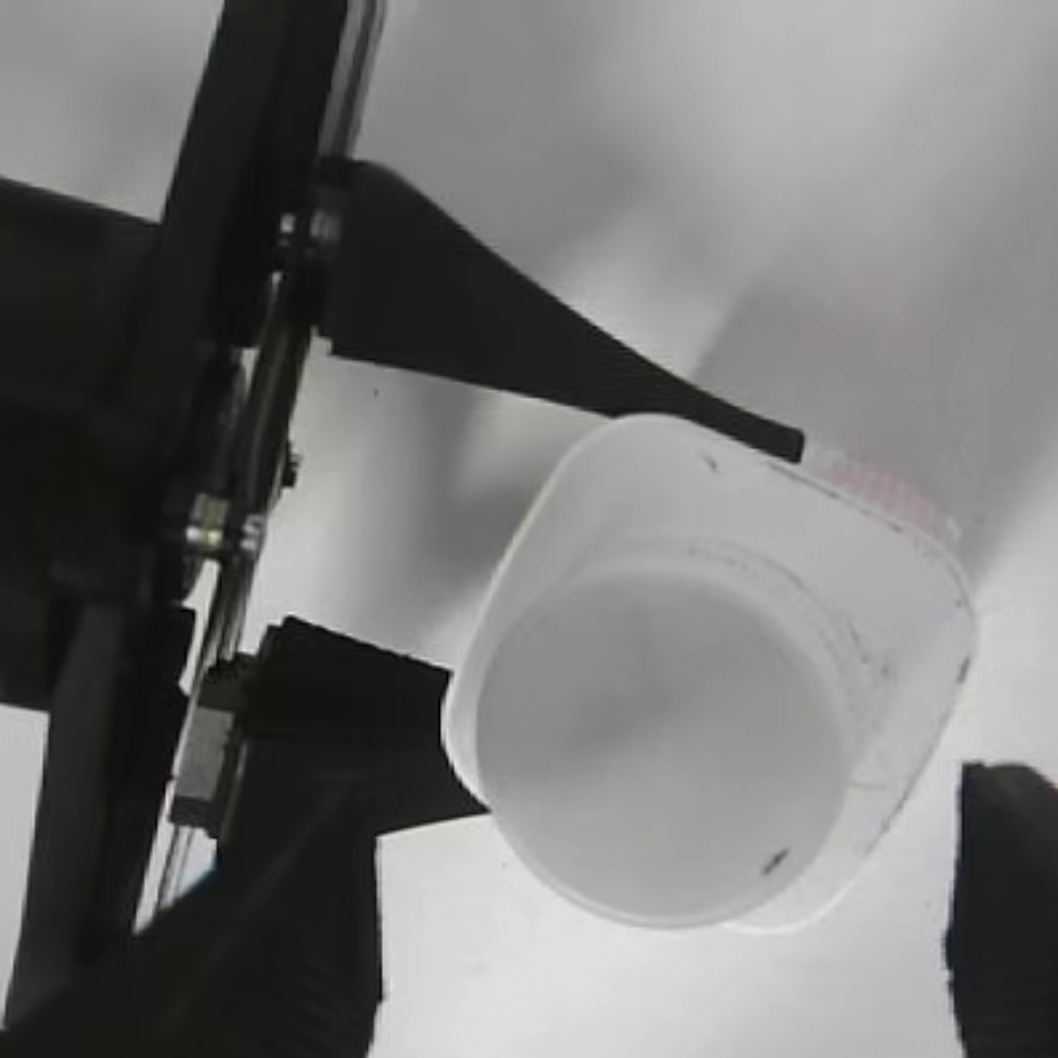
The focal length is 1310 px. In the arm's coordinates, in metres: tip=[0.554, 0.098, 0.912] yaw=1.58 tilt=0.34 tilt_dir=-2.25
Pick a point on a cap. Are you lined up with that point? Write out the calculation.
Cap: pixel (650, 733)
Spot straight below the gripper: (695, 821)
Offset right in the picture ≈ -0.005 m
Offset up in the picture ≈ 0.009 m
Picture right, in the arm's axes = (cos(yaw), sin(yaw)) = (cos(1.58), sin(1.58)) = (-0.009, 1.000)
Picture up, in the arm's axes = (-sin(yaw), cos(yaw)) = (-1.000, -0.009)
Move = offset right * picture right + offset up * picture up = -0.005 * (-0.009, 1.000) + 0.009 * (-1.000, -0.009) = (-0.009, -0.005) m
Target = tip + move = (0.554, 0.098) + (-0.009, -0.005) = (0.545, 0.093) m
Length of the move = sqrt((-0.009)^2 + (-0.005)^2) = 0.010 m
Lined up (within 0.02 m)? 0.010 < 0.02, so yes
